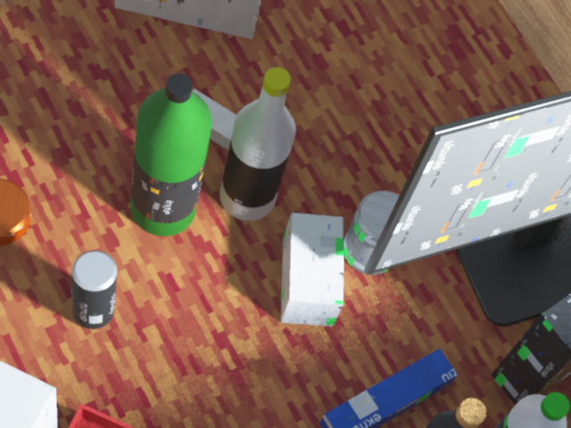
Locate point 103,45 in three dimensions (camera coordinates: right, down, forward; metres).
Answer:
(-0.256, -0.236, 1.887)

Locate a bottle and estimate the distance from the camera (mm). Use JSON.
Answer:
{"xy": [169, 157], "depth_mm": 1577}

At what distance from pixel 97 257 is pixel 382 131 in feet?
1.611

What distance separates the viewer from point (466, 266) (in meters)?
1.804

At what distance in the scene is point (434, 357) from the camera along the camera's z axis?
5.604 feet

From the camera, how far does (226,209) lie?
5.907 ft

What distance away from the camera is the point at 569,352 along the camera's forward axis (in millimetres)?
1550

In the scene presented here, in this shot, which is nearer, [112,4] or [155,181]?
[155,181]

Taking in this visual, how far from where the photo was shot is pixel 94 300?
161.0 centimetres

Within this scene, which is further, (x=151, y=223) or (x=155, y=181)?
(x=151, y=223)

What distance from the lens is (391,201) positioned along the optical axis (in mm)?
1717

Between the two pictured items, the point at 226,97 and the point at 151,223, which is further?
the point at 226,97

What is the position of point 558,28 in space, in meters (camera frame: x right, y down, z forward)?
(0.599, -0.408, 2.946)

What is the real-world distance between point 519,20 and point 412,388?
1.452m

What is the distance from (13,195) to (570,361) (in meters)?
0.728

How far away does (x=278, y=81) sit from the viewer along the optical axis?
154.6 centimetres

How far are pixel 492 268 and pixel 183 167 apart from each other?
467mm

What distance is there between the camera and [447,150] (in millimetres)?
1379
